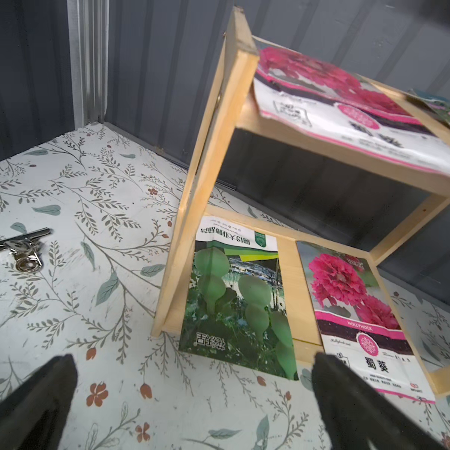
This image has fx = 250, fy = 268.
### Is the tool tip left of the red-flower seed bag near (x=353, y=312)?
yes

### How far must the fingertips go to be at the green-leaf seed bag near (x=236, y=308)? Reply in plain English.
The fingertips are 6.8 inches from the green-leaf seed bag near (x=236, y=308).

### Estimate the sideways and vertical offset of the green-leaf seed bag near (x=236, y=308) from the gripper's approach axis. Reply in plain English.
The sideways and vertical offset from the gripper's axis to the green-leaf seed bag near (x=236, y=308) is 1.9 inches right and 4.0 inches down.

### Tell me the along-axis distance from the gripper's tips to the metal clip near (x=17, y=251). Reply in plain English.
About 5.9 inches.

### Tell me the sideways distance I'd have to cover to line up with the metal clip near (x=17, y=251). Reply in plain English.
6.7 inches left.

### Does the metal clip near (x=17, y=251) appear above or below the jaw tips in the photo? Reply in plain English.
The metal clip near (x=17, y=251) appears above the jaw tips in the photo.

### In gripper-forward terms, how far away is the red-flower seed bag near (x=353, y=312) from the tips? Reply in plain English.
6.3 inches.

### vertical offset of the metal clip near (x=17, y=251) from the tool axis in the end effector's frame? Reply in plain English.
The up/down move of the end effector in its own frame that lines it up with the metal clip near (x=17, y=251) is 1.8 inches down.

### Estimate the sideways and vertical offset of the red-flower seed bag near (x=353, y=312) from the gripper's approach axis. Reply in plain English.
The sideways and vertical offset from the gripper's axis to the red-flower seed bag near (x=353, y=312) is 7.6 inches right and 5.2 inches down.

